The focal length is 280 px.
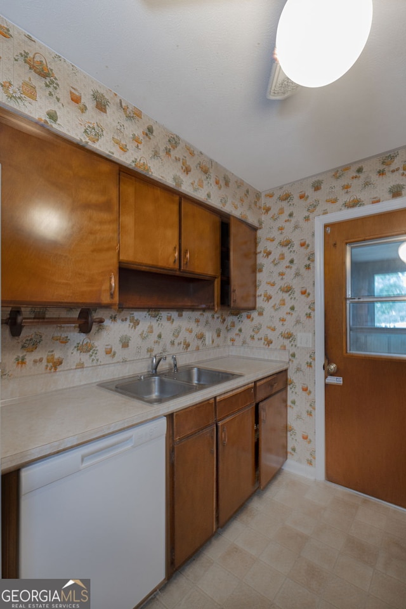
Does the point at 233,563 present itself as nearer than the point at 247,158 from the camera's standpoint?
Yes

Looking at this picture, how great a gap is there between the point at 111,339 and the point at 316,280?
5.57 ft

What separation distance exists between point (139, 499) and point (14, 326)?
3.24ft

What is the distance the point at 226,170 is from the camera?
90.7 inches

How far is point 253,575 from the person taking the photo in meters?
1.48

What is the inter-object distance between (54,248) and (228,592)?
6.10 feet

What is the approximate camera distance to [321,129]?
1.77 metres

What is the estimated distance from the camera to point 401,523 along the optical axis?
1860mm

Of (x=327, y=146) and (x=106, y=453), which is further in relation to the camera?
(x=327, y=146)

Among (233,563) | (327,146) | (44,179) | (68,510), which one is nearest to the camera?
(68,510)

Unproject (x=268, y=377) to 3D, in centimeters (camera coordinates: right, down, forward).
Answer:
(52, 58, 222)

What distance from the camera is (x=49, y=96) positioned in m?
1.24

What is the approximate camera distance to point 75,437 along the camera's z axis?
1.03m

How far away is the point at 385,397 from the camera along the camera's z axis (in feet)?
6.71

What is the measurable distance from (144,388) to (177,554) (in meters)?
0.90

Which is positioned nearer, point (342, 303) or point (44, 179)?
point (44, 179)

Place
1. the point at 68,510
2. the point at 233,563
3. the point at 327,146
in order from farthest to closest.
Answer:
the point at 327,146
the point at 233,563
the point at 68,510

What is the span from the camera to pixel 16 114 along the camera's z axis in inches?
44.8

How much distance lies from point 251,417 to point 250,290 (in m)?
1.17

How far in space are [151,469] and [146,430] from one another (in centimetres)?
19

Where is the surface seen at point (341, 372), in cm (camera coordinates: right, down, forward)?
(111, 54, 224)

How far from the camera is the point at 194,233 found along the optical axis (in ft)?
6.67

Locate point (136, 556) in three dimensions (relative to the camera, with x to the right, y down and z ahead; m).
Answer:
(-0.29, 1.10, 1.22)
